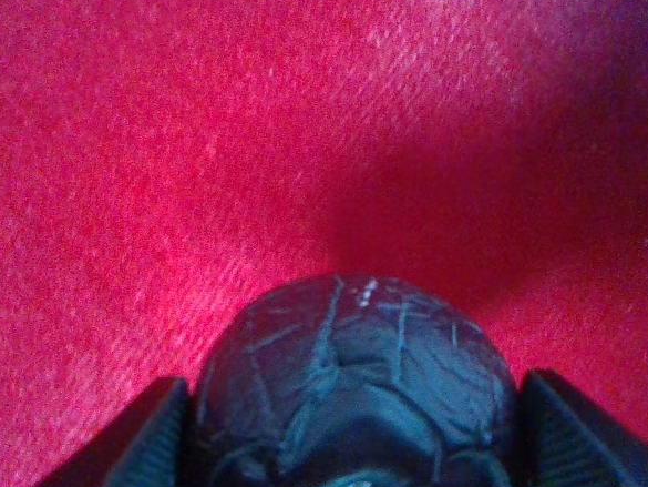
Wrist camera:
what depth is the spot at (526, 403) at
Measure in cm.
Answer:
10.7cm
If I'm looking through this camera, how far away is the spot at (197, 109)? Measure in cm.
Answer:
17.1cm
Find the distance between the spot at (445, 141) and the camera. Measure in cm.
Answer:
18.0cm
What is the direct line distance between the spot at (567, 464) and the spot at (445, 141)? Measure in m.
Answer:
0.105m
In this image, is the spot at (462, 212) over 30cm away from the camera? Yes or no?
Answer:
No
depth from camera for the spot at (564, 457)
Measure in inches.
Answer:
3.6in
